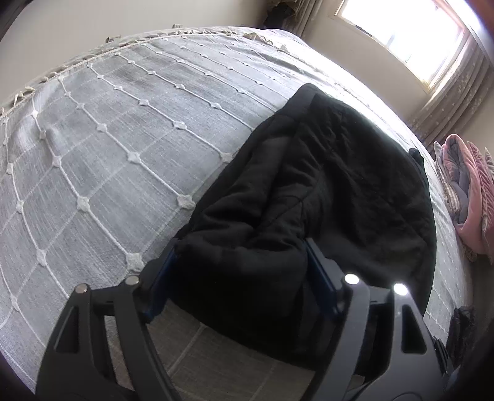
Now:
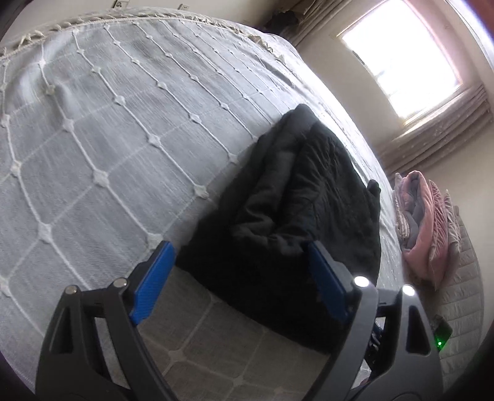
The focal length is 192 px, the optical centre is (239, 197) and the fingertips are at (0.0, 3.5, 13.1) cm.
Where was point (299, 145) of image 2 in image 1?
[296, 126]
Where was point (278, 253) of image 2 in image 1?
[237, 267]
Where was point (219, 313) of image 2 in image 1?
[211, 340]
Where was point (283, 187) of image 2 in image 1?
[269, 183]
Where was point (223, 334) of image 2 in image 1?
[218, 363]
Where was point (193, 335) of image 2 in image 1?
[180, 362]
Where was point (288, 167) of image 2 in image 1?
[279, 155]
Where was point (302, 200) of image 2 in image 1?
[287, 199]
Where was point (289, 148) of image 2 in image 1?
[283, 132]
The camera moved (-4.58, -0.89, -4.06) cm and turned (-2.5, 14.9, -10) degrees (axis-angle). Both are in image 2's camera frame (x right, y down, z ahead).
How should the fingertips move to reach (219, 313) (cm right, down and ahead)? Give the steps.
Match in image 1: (211, 340)
Lens distortion: too large to triangulate
Depth ≈ 13.8 cm
Right of the camera ≈ -1.7 cm
Down from the camera ≈ 9.7 cm
Offset = (right, down, depth) − fingertips = (-1.7, 9.7, 13.8) − (0.0, 3.5, 13.1) = (-1.7, 6.2, 0.7) cm
Between the fingers? no
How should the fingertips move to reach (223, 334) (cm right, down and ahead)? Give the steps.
Match in image 1: (218, 363)
Lens distortion: too large to triangulate
Depth ≈ 13.0 cm
Right of the camera ≈ -1.3 cm
Down from the camera ≈ 11.4 cm
Offset = (right, down, depth) − fingertips = (-1.3, 11.4, 13.0) − (0.0, 3.5, 13.1) = (-1.3, 7.9, -0.1) cm
Between the fingers? no
